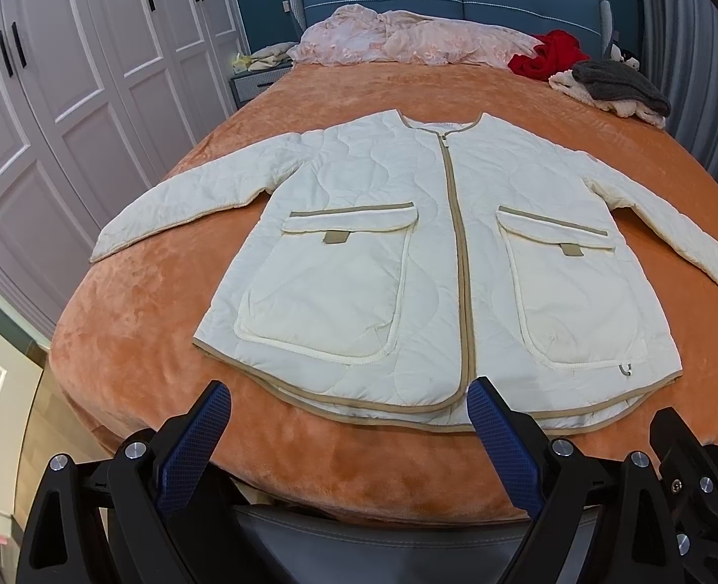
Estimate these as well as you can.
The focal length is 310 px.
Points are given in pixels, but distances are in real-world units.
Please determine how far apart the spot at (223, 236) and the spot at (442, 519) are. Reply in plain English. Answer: The distance from the spot at (223, 236) to the spot at (442, 519) is 41.8 cm.
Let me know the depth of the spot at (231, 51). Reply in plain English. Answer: The distance between the lens and the spot at (231, 51) is 146.1 cm.
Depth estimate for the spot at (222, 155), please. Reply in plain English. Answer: From the viewpoint of this photo, the spot at (222, 155) is 59.4 cm away.
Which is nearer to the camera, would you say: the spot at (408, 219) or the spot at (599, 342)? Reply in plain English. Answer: Weighing the spot at (408, 219) against the spot at (599, 342) for camera distance, the nearer is the spot at (599, 342).
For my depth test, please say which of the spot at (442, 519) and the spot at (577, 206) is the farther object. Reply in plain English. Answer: Of the spot at (442, 519) and the spot at (577, 206), the one sitting further away is the spot at (577, 206).
